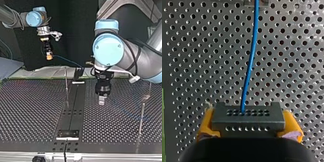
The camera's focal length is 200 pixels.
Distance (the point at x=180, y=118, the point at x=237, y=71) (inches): 6
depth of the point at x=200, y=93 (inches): 16
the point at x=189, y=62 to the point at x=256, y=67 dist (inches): 5
